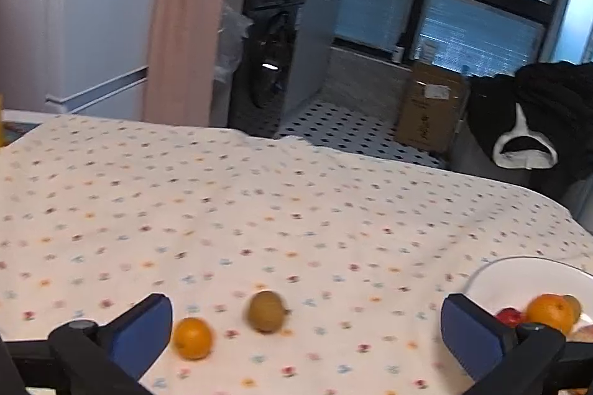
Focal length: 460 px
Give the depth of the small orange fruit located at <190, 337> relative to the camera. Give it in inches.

I'd estimate 10.1 inches.

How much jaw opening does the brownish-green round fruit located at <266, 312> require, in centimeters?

Just about 2.5 centimeters.

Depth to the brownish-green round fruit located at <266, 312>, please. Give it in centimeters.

29.0 centimeters.

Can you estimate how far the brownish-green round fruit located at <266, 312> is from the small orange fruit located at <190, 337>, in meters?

Around 0.055 meters, point to point.

